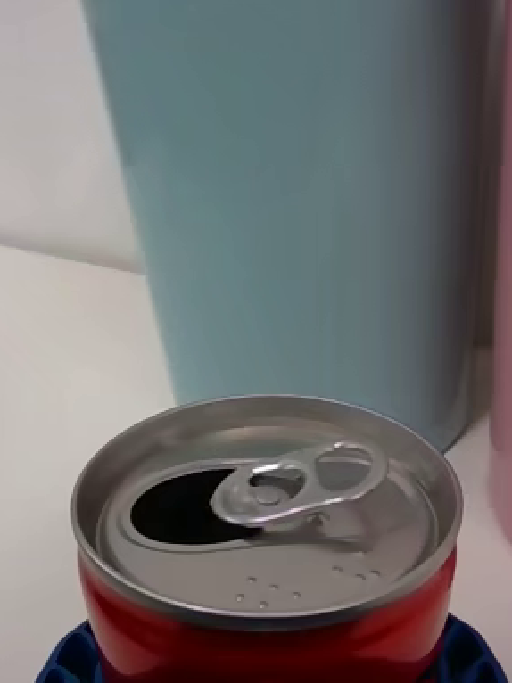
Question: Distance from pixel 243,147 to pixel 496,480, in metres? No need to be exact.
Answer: 0.16

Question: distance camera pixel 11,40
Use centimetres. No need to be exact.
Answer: 54

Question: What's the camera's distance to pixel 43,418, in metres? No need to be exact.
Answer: 0.38

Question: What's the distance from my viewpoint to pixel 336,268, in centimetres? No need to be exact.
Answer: 25

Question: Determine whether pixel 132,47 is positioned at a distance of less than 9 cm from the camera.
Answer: no

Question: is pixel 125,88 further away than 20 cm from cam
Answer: yes

